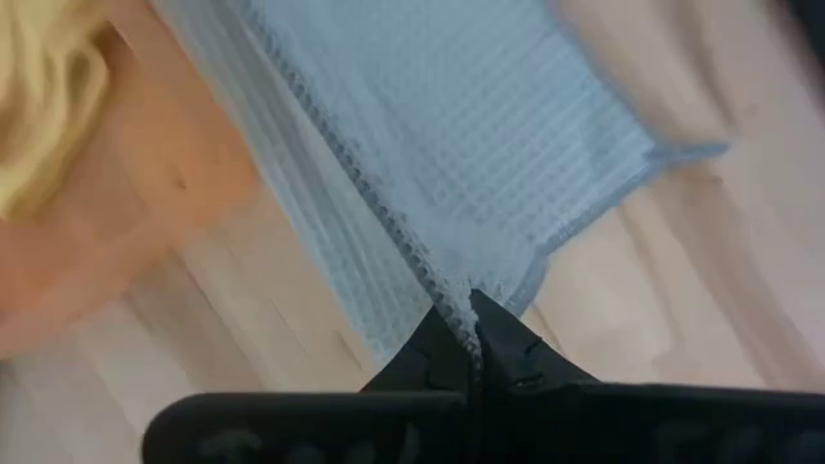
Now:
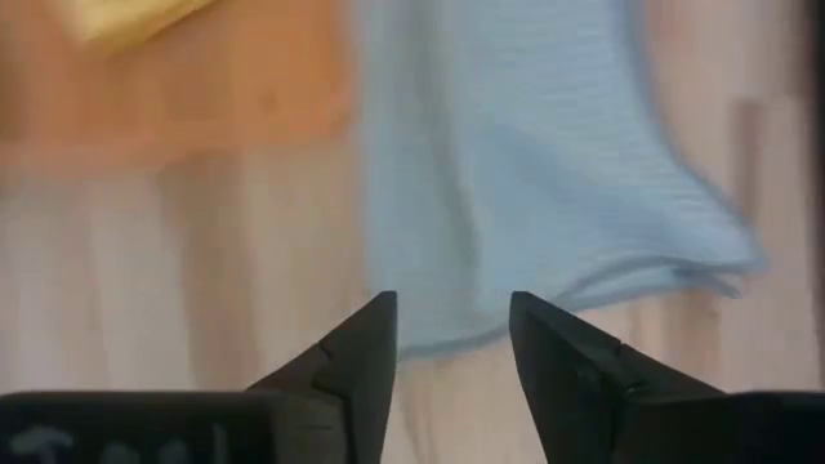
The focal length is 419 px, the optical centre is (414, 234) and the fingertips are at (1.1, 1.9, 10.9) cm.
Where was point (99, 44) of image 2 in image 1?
[17, 210]
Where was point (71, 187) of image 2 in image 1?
[62, 340]
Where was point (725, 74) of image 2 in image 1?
out of view
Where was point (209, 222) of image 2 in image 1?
[188, 316]
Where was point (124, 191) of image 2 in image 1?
[105, 322]
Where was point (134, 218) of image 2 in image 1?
[126, 342]
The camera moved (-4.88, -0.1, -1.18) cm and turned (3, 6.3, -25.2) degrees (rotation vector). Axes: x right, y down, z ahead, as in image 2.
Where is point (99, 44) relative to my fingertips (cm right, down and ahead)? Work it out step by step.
In image 1: (17, 210)
Lens distortion: small
Without the rotation = (17, 210) rotated by (-3, -6.3, 25.2) degrees = (-23, 35)
Shift in x = -23 - 99 = -122 px
Pixels from centre = -23 - 414 = -437 px
Depth = (focal length * move right - pixels from centre * move ahead) / shift = (419 * (-4.88) - (-437) * (-1.18)) / (-122) = (-2044.72 - 515.66) / (-122) = -2560.38 / (-122) = 21.0 cm
Right of the camera ~ -16.0 cm
Down from the camera ~ -9.6 cm
From the fingertips = (right, down, depth) - fingertips = (-16.0, -9.6, 21.0) - (1.1, 1.9, 10.9) = (-17.1, -11.5, 10.1) cm
Would the fingertips close on that exact spot? no
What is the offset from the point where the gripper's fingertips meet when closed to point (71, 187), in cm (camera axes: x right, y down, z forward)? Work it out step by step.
In image 1: (62, 340)
Lens distortion: small
Without the rotation = (62, 340) rotated by (-3, -6.3, 25.2) degrees = (-45, 185)
Shift in x = -45 - 71 = -116 px
Pixels from centre = -45 - 414 = -459 px
Depth = (focal length * move right - pixels from centre * move ahead) / shift = (419 * (-4.88) - (-459) * (-1.18)) / (-116) = (-2044.72 - 541.62) / (-116) = -2586.34 / (-116) = 22.3 cm
Right of the camera ~ -18.5 cm
Down from the camera ~ -2.5 cm
From the fingertips = (right, down, depth) - fingertips = (-18.5, -2.5, 22.3) - (1.1, 1.9, 10.9) = (-19.6, -4.4, 11.4) cm
Would the fingertips close on that exact spot? no
